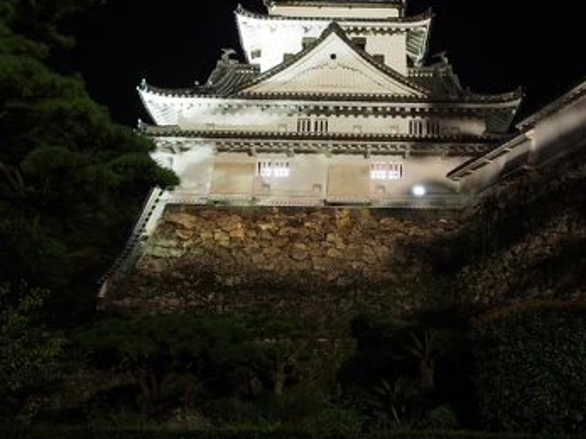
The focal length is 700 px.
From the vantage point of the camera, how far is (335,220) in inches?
948

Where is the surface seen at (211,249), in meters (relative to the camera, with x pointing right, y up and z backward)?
(-2.57, -0.91, -22.96)

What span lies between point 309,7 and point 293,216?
1446cm

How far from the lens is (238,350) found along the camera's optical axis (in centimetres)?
1381

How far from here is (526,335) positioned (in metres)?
10.3

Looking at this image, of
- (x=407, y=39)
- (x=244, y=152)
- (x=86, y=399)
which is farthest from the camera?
(x=407, y=39)

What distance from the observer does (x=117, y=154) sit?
11528 mm

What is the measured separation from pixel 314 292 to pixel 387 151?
8.55 meters

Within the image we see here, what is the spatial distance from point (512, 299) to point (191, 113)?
16304mm

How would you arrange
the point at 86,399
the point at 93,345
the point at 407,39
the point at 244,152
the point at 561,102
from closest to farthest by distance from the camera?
1. the point at 93,345
2. the point at 86,399
3. the point at 561,102
4. the point at 244,152
5. the point at 407,39

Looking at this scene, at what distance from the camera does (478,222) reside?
22.2 m

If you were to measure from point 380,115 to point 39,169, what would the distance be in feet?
63.4

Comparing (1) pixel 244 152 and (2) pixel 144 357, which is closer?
(2) pixel 144 357

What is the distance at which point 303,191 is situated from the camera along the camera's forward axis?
88.4 feet

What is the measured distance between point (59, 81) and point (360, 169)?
57.4 feet

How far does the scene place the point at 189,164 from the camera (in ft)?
90.3

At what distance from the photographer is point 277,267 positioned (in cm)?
2210

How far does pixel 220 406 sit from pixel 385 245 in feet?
33.8

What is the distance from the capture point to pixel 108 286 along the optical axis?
68.5 ft

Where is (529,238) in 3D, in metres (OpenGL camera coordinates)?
(6.48, -0.54, -18.96)

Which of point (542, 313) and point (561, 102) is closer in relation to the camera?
point (542, 313)

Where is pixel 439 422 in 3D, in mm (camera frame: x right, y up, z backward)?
(2373, -3246, -11525)

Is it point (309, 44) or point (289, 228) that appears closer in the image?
point (289, 228)
